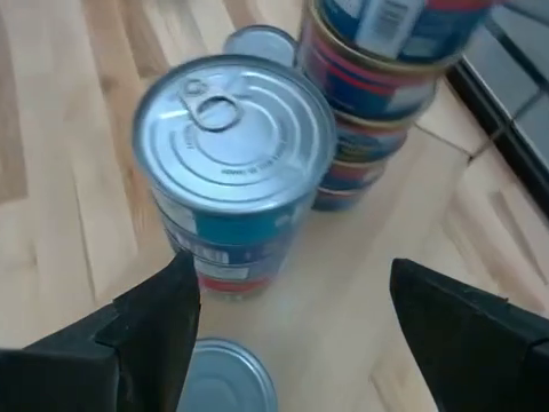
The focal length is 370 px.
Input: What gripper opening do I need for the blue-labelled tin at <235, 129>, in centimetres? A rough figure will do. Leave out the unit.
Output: 8
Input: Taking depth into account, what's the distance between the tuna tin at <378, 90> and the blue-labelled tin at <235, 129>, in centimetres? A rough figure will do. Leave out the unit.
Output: 8
